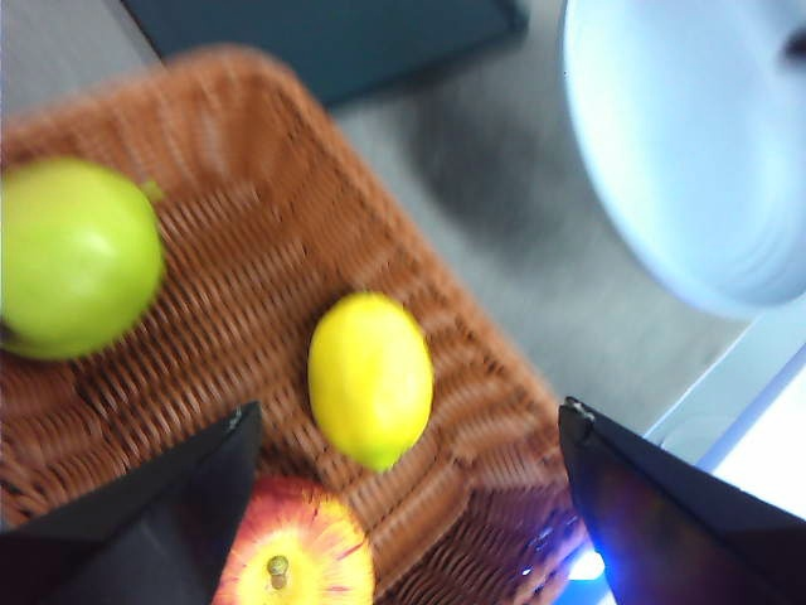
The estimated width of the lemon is two inches.
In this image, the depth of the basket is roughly twelve inches.
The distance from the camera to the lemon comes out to ten inches.
